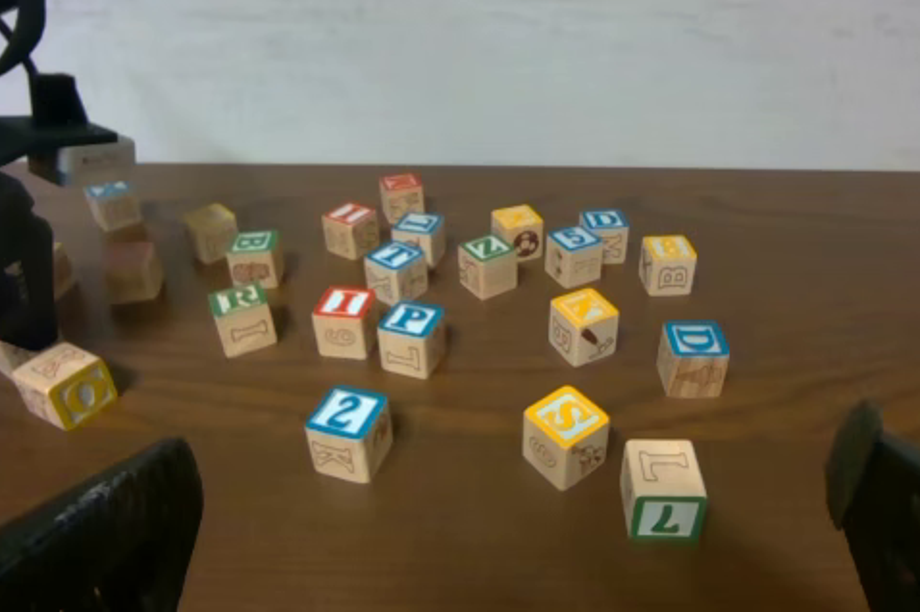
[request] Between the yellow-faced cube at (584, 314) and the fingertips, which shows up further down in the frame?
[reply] the fingertips
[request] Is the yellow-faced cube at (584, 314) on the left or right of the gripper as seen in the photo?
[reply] right
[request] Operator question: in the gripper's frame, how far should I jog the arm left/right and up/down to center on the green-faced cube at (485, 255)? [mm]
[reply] left by 16 mm, down by 96 mm
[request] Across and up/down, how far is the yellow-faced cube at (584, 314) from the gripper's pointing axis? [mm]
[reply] right by 41 mm, down by 102 mm
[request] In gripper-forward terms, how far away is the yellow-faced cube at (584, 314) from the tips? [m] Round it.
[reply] 0.24 m
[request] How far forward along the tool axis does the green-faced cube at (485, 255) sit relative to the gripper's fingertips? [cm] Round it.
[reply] 31 cm
